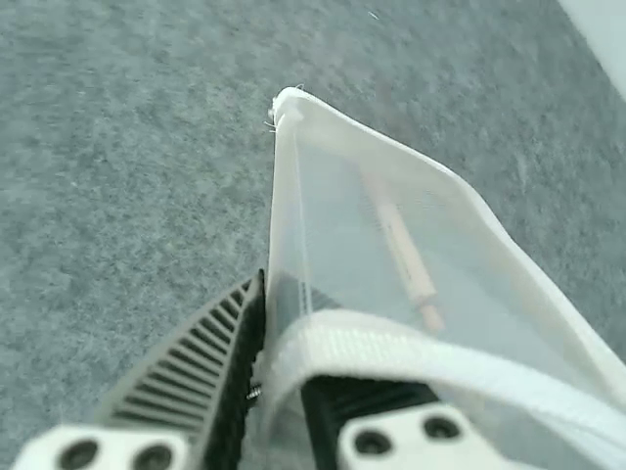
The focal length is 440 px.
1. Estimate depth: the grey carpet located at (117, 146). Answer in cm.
23
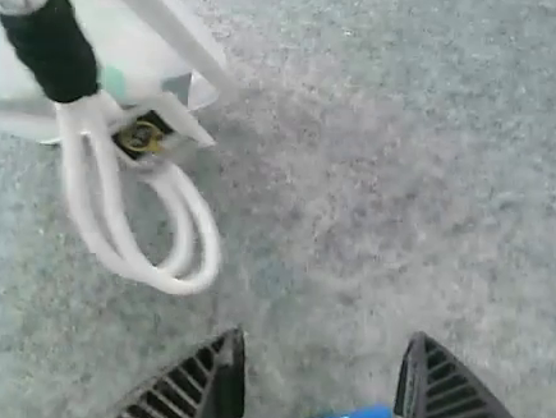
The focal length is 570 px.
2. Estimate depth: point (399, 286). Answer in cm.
25
